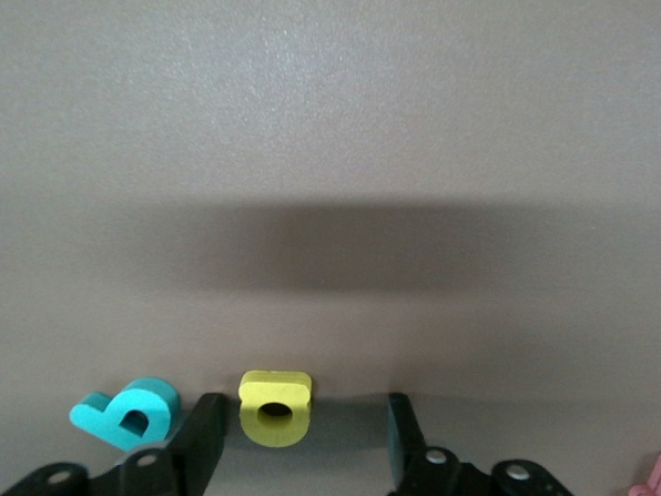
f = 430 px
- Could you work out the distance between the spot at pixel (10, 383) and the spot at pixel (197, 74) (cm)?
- Roughly 12.5 cm.
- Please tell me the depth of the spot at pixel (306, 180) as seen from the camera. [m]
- Maybe 0.136 m.
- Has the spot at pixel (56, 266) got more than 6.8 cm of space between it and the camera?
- Yes.
